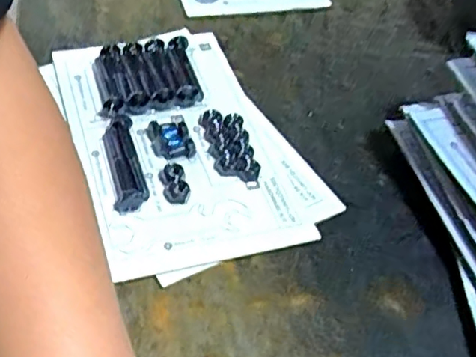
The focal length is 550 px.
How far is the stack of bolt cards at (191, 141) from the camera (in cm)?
43.3
